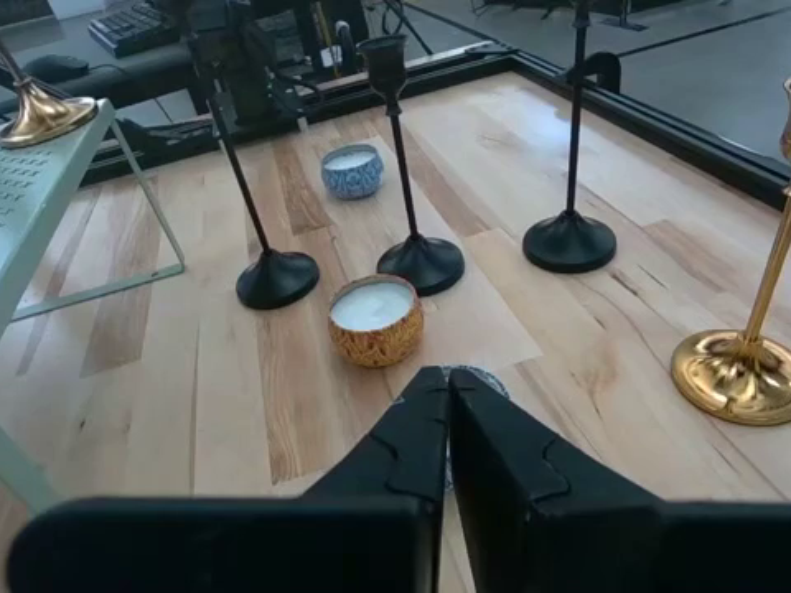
**Question:** Find: distance between gripper tips and the gold candle stick holder at column 53, row 116.
**Answer:** 14.0 in

